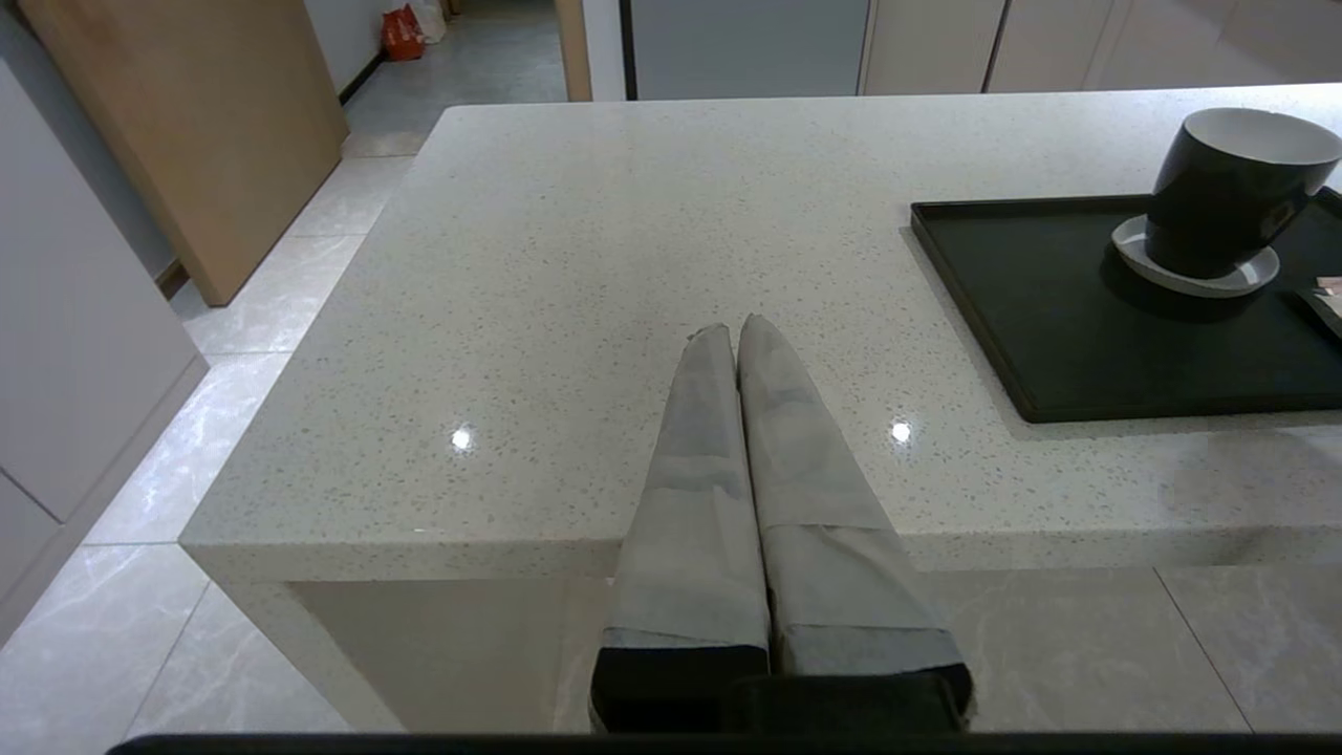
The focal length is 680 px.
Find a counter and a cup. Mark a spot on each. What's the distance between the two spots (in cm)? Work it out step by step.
Counter: at (630, 230), depth ≈ 57.8 cm
Cup: at (1227, 189), depth ≈ 45.2 cm
Difference in the image plane ≈ 40.7 cm
Depth difference = 57.8 - 45.2 = 12.6 cm
Distance = √(difference in the image plane² + depth difference²) = √(40.7² + 12.6²) = 42.6 cm
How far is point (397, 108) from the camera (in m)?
2.808
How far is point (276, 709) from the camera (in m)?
1.030
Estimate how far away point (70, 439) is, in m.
1.229
